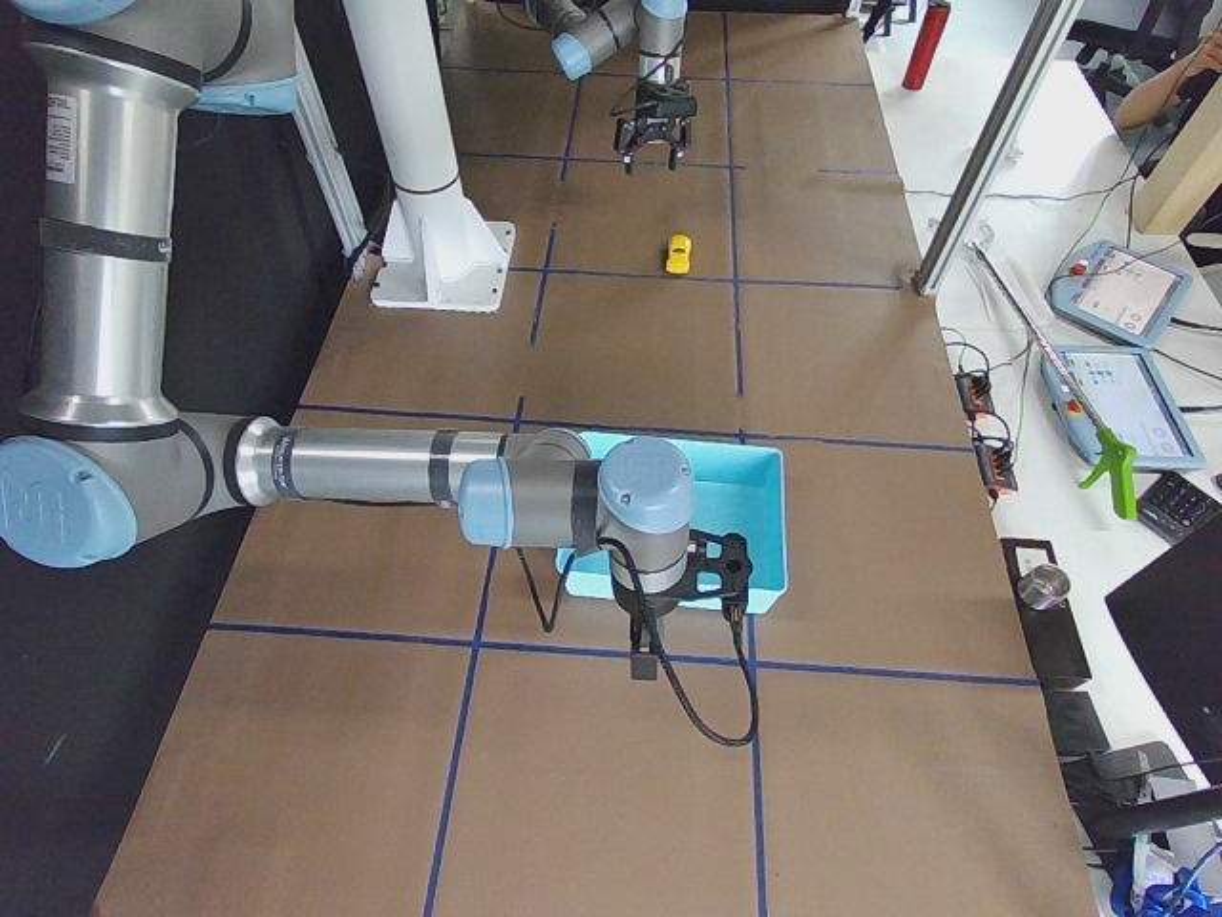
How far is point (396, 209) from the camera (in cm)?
137.7
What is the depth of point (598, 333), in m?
1.386
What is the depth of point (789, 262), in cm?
149.7
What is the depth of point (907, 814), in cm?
89.5
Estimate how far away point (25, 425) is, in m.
0.570
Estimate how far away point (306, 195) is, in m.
1.411
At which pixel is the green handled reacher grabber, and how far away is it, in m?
(1117, 457), 1.231 m
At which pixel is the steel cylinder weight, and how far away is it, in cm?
(1043, 587), 108.4 cm
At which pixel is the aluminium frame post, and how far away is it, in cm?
(976, 195), 124.5 cm
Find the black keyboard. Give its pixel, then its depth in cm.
(1173, 507), 125.4 cm
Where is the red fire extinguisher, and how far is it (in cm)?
(928, 35), 199.1 cm
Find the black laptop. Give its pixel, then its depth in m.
(1169, 614), 0.903 m
